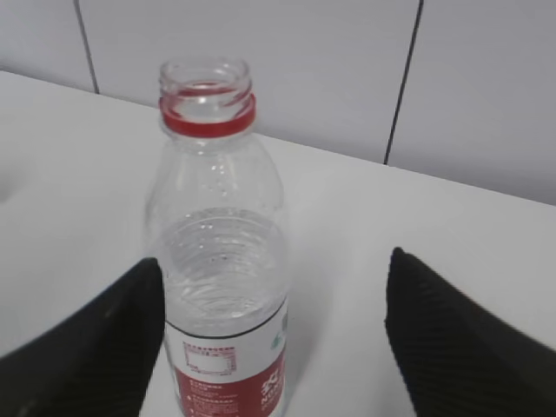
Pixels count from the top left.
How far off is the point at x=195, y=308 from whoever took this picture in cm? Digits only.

17.0

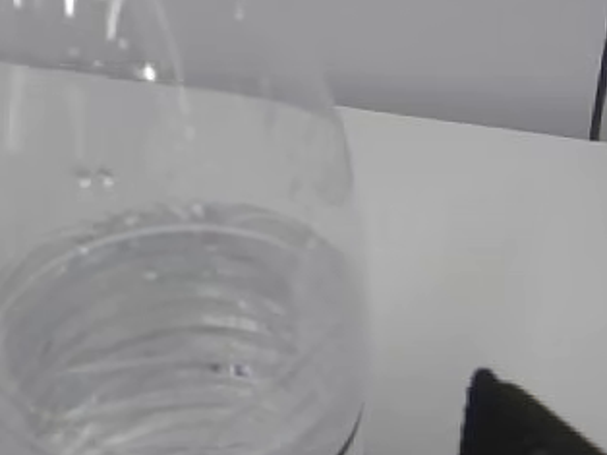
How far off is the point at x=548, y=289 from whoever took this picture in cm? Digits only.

37.5

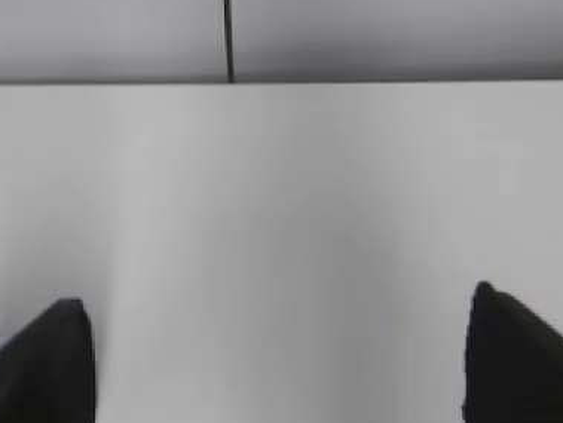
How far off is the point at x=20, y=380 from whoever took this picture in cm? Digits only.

9.2

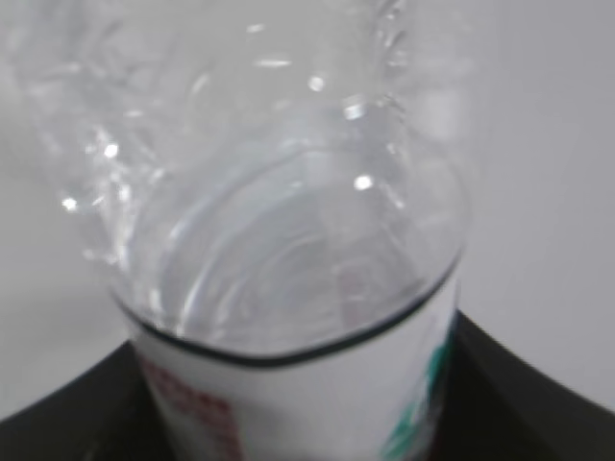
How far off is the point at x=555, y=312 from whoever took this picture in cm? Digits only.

28.2

